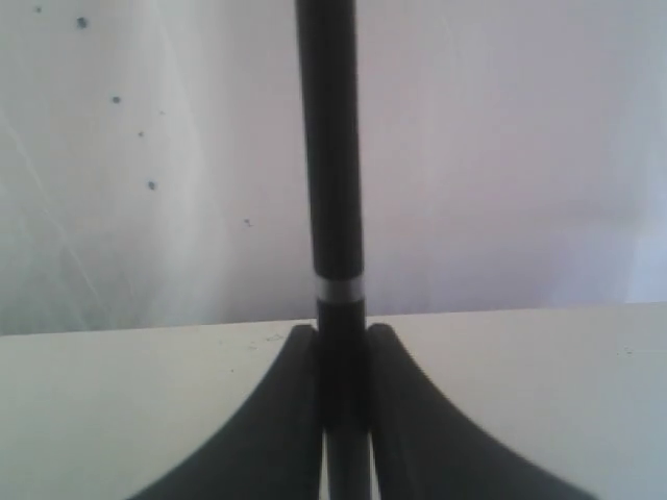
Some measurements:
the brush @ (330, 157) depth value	85 mm
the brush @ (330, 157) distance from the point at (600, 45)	534 mm
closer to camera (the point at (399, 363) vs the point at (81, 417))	The point at (399, 363)
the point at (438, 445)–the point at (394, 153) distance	525 mm
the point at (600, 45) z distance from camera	516 mm
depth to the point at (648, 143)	568 mm
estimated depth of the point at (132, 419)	507 mm
